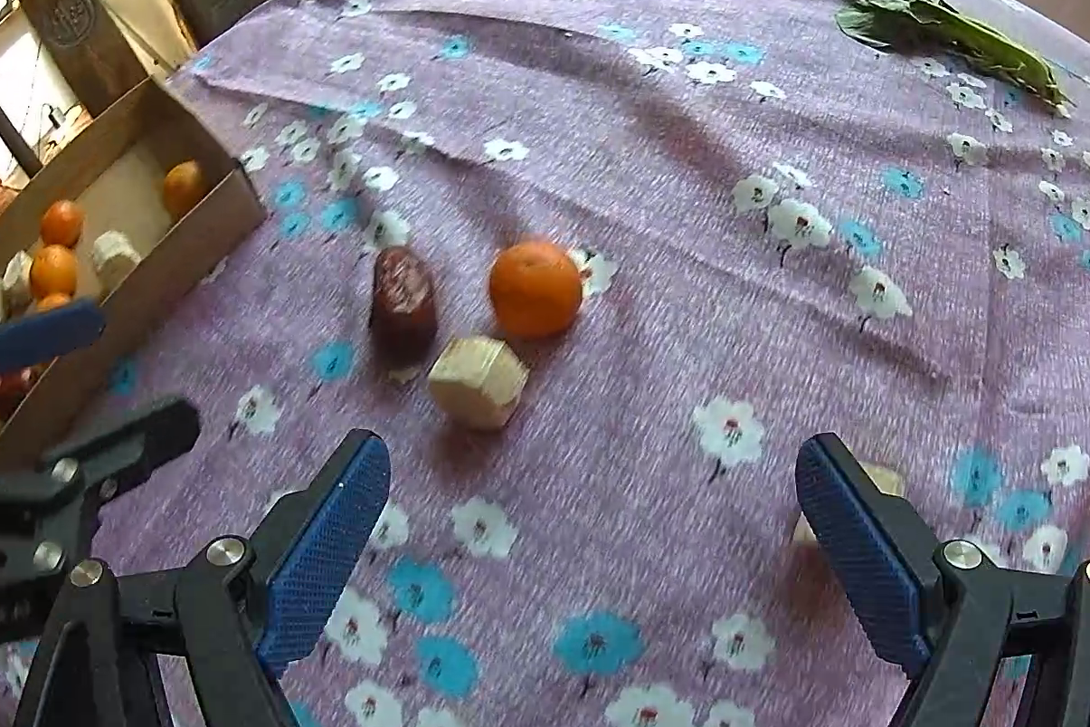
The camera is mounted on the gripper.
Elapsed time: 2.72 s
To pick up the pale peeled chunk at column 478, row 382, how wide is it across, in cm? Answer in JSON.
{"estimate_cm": 3}
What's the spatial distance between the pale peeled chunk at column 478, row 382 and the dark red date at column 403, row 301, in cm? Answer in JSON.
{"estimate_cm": 5}
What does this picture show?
A gripper with blue-padded fingers is over a purple floral cloth holding an orange fruit, a dark red item, pale chunks and some green leaves, with a cardboard box of similar items to the left.
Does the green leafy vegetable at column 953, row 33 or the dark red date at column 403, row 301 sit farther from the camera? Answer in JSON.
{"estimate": "green leafy vegetable"}
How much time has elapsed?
2.72 s
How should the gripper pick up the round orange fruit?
Close the fingers gently around its sides so it isn't squashed.
